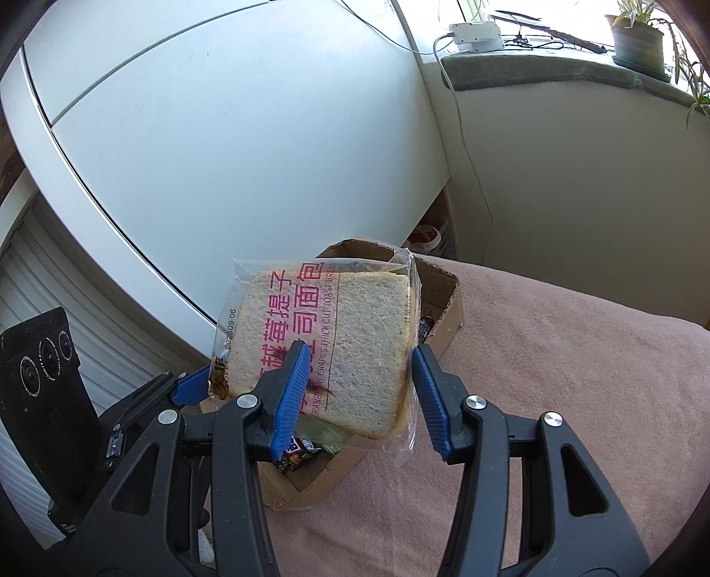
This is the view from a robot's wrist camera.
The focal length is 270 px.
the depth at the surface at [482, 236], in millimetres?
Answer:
About 709 mm from the camera.
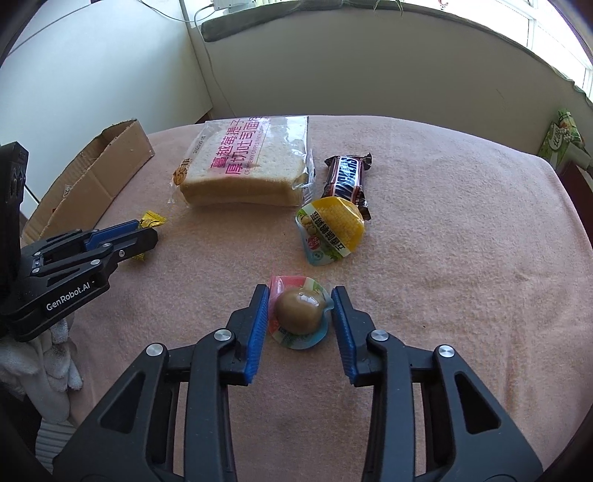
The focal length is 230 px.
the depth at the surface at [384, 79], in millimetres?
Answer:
About 470 mm from the camera.
